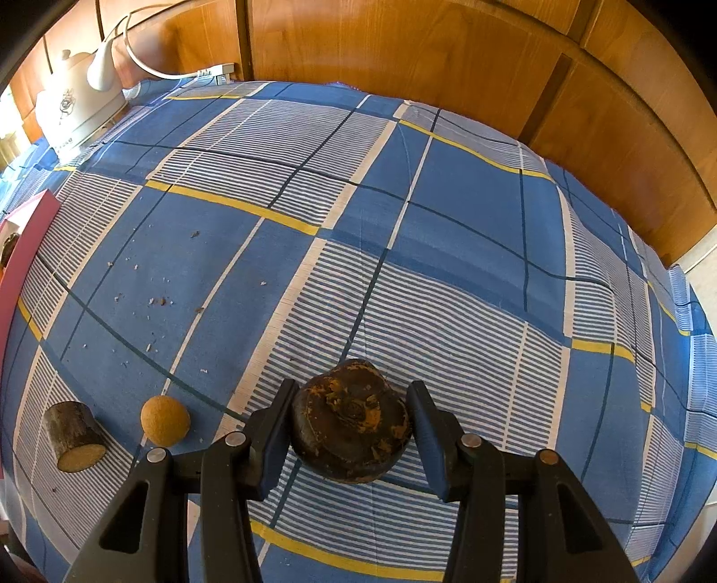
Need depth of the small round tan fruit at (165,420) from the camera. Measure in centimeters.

9.0

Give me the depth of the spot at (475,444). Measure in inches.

2.8

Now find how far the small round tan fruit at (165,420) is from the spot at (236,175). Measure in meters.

0.165

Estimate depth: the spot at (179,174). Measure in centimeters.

16.7

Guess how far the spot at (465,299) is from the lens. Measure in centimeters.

14.5

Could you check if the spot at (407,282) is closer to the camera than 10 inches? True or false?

true

